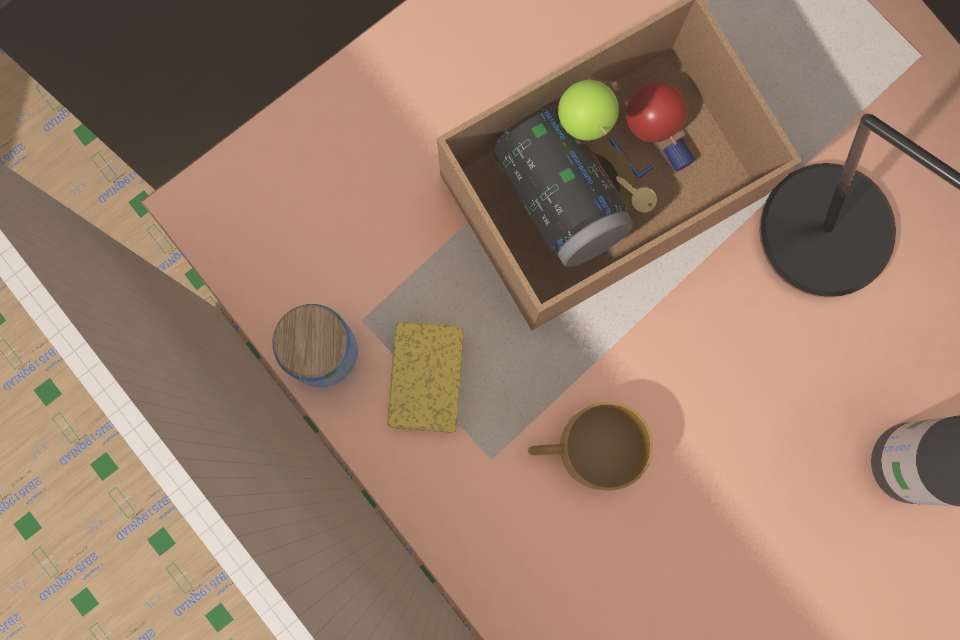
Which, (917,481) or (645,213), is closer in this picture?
(917,481)

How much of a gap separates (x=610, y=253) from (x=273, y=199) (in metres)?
0.376

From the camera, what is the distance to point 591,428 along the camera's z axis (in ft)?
4.999

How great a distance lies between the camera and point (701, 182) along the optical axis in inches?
61.16

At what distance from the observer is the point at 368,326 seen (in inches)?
60.48

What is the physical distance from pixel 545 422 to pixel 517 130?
0.322 m

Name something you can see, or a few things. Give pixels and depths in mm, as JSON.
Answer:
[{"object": "key", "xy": [640, 196], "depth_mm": 1496}, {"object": "cap", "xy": [679, 155], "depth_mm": 1532}]

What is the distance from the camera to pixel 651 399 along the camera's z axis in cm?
153.2

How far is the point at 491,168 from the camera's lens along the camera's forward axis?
1.554 meters

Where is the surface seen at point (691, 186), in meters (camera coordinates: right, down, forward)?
(0.233, -0.147, 1.553)

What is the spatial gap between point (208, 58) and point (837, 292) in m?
0.881

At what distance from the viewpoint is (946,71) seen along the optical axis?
5.168 ft

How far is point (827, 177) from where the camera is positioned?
60.62 inches

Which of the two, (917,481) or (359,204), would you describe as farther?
(359,204)

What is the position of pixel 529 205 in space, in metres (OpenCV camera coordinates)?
(0.050, -0.117, 1.433)

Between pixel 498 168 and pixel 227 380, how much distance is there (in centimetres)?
41.0

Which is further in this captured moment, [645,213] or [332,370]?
[645,213]

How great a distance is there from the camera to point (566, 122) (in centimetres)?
140.0
